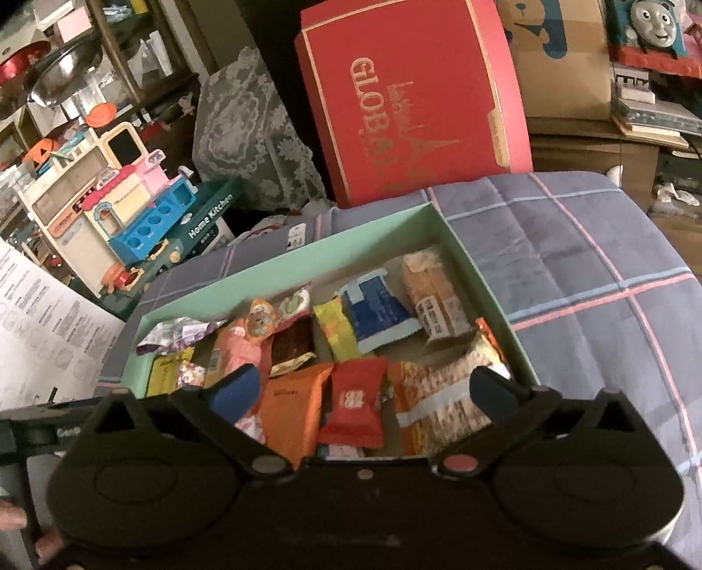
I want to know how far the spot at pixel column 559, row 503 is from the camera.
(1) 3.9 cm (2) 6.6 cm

1

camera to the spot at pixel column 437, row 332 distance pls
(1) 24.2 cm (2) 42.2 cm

1

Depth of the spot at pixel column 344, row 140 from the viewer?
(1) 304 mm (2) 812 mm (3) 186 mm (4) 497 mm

4

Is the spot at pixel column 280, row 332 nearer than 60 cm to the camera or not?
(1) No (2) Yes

2

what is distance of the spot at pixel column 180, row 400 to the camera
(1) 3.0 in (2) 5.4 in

1

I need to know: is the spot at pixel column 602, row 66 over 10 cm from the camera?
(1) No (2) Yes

2

